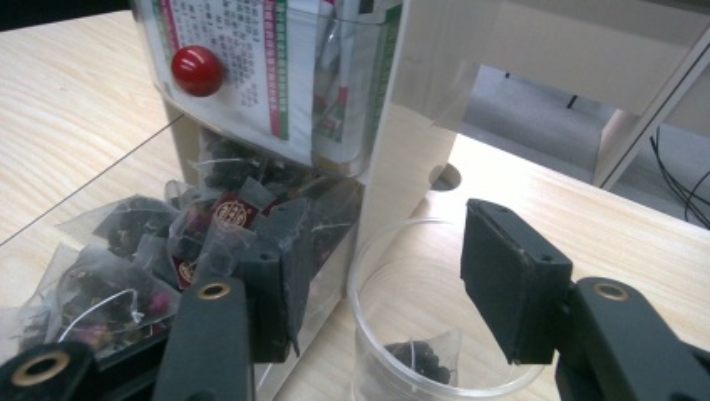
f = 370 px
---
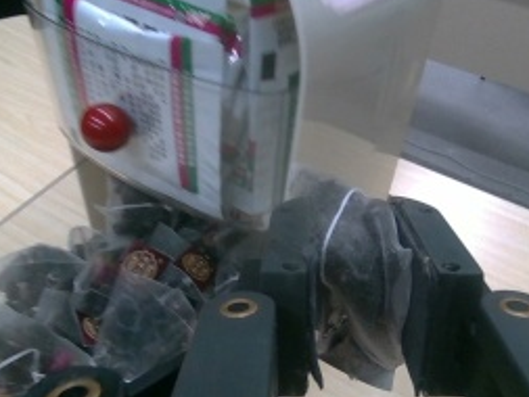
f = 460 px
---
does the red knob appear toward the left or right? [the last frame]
left
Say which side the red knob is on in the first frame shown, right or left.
left
